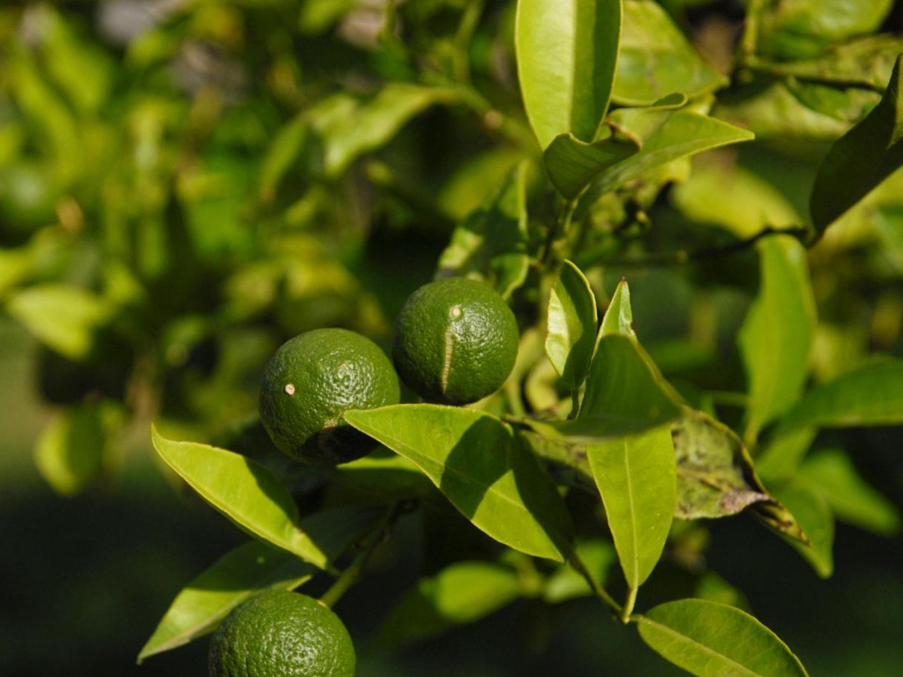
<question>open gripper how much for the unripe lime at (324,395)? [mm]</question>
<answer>38</answer>
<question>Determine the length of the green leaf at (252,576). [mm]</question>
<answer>82</answer>
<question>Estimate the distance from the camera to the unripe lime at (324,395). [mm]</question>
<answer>392</answer>
